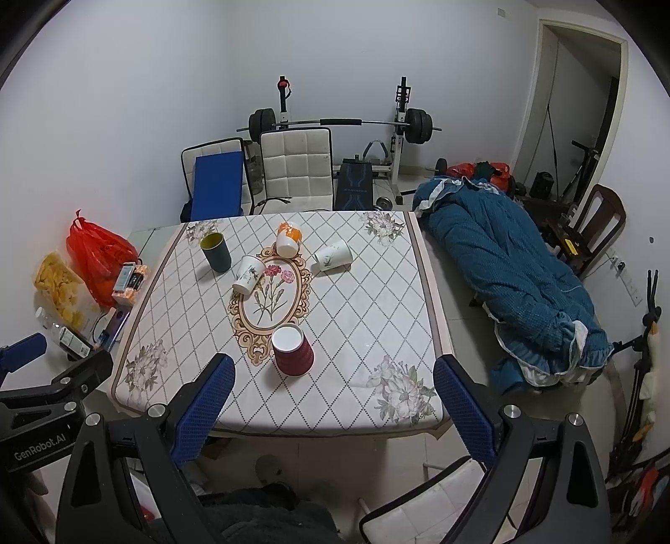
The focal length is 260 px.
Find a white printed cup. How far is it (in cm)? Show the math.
Location: (250, 270)
Edges: (239, 292), (256, 257)
Size in the image = √((256 - 239)² + (292 - 257)²) = 39 px
True size ≈ 10.1 cm
Depth = focal length × true size / size in the image = 260 × 10.1 / 39 = 67.3 cm
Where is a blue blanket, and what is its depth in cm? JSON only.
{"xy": [547, 329], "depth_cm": 80.2}
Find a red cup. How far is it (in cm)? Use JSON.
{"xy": [294, 355], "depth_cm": 46.7}
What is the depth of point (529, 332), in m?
0.875
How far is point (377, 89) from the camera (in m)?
1.782
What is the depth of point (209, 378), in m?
0.097
